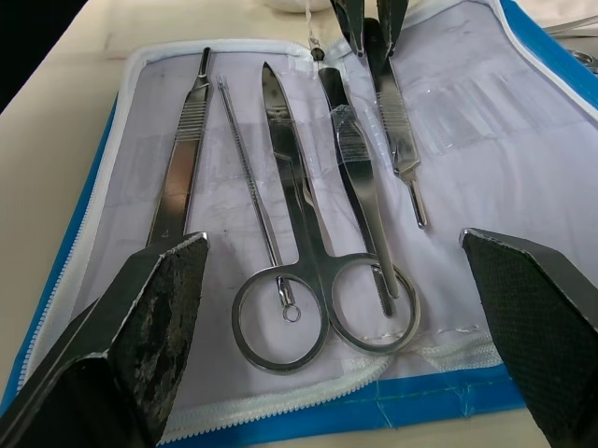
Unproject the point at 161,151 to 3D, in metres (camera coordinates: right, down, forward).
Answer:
(-0.050, -0.025, 0.133)

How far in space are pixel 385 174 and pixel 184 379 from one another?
0.083 m

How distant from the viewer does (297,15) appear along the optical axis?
0.223m

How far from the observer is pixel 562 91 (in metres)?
0.131

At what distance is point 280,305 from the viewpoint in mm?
96

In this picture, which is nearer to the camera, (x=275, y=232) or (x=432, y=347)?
(x=432, y=347)

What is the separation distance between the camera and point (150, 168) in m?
0.128

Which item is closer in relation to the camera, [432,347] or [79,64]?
[432,347]

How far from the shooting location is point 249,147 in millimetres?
134

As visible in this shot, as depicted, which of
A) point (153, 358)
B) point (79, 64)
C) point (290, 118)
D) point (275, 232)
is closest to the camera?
point (153, 358)

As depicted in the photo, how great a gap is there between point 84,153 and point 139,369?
114 millimetres

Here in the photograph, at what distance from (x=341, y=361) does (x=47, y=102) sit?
0.181 meters

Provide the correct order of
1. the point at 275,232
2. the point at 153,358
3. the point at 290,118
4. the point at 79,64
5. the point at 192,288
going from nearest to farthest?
the point at 153,358 → the point at 192,288 → the point at 275,232 → the point at 290,118 → the point at 79,64

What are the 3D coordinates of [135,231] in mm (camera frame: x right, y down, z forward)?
(-50, 3, 112)

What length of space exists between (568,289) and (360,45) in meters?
0.131

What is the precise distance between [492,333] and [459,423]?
21 mm

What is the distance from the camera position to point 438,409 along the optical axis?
0.268ft

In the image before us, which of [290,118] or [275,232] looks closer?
[275,232]

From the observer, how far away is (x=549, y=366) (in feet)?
0.215

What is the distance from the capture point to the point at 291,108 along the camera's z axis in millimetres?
146

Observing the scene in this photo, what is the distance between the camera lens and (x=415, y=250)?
10.3cm

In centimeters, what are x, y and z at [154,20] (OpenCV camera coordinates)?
(-9.6, -13.2, 24.1)

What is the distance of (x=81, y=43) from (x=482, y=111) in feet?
0.745
